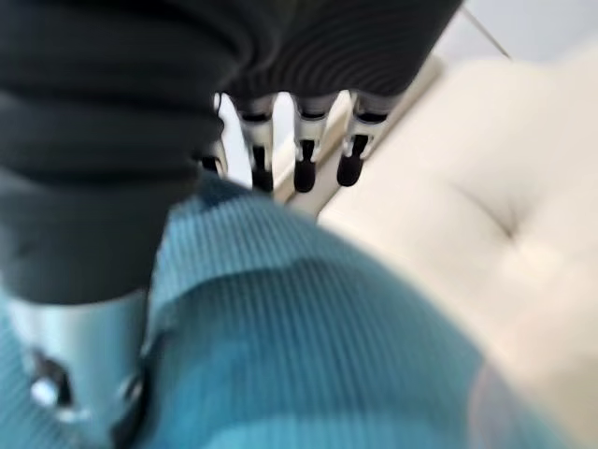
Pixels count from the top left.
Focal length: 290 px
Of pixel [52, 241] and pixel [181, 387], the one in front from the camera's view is pixel [52, 241].
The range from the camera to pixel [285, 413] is 6.4 cm.
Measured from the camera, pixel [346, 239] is 10.1 cm away.
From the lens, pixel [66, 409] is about 6.4 cm away.
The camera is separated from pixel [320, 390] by 6.7 cm.
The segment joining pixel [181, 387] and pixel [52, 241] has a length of 4.4 cm.
